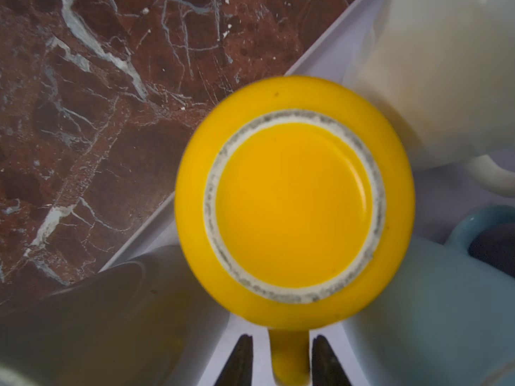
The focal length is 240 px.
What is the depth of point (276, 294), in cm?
7.0
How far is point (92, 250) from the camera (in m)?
0.18
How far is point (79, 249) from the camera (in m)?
0.18
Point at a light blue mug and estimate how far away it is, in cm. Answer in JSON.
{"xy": [472, 348], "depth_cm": 7.0}
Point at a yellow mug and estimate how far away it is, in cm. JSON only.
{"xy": [296, 194], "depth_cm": 6.8}
